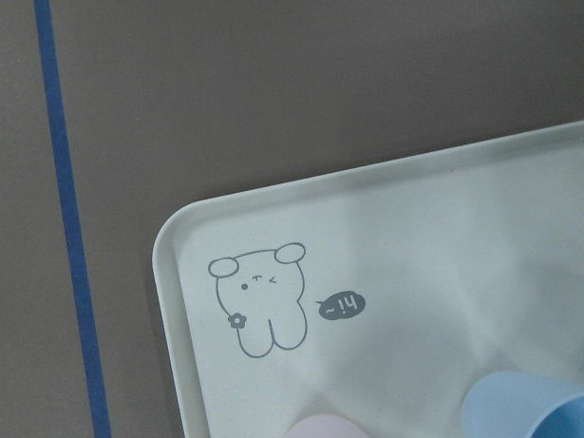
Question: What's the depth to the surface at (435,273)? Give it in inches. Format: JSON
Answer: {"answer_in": 10.8}

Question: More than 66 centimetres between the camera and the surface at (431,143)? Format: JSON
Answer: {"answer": false}

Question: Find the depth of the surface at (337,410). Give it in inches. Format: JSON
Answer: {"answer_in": 10.4}

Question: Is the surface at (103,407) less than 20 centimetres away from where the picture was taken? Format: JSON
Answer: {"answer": false}

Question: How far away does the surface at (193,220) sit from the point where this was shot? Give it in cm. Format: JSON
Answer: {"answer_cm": 27.3}

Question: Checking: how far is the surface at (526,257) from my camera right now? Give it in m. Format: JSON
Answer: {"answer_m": 0.276}

